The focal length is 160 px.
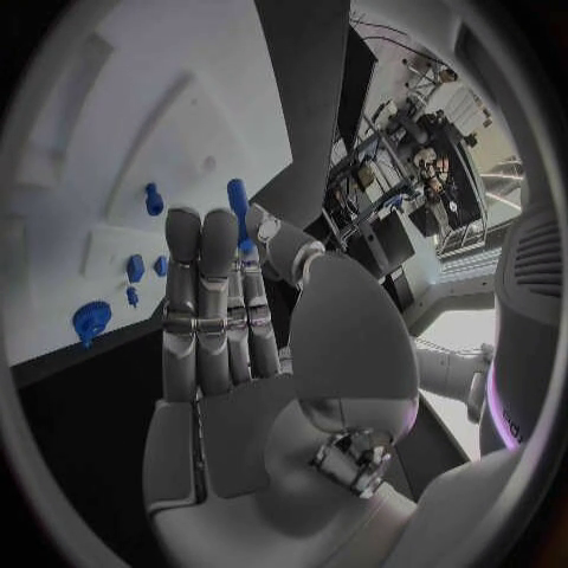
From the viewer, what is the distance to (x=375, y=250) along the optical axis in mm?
1018

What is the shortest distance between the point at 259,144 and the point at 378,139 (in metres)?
1.188

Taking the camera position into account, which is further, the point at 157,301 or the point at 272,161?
the point at 157,301

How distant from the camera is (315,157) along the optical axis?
0.758 ft

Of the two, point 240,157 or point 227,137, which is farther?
point 240,157

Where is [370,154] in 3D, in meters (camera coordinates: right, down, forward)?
(0.751, -0.851, 1.016)

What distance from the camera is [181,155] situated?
95 millimetres

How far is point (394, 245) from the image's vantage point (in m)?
0.961

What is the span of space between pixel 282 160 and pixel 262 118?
0.077 metres

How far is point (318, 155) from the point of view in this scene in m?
0.230

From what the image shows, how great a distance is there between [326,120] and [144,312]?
0.412 m

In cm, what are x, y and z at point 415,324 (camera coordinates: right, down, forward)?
(250.9, 61.7, 224.6)

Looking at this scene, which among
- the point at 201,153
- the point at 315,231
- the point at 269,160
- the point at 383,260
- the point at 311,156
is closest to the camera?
the point at 201,153

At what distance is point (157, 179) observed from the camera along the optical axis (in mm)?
94

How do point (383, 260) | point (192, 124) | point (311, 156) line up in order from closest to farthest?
point (192, 124) → point (311, 156) → point (383, 260)

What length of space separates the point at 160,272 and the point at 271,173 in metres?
0.182

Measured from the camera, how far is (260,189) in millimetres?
220

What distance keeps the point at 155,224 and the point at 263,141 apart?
132mm

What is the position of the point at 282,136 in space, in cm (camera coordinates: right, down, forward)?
(0.3, -13.3, 15.1)

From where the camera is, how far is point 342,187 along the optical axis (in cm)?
111.5

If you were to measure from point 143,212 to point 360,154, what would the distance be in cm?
123.9

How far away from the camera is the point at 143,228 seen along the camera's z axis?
0.120m

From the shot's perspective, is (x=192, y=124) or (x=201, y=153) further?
(x=201, y=153)
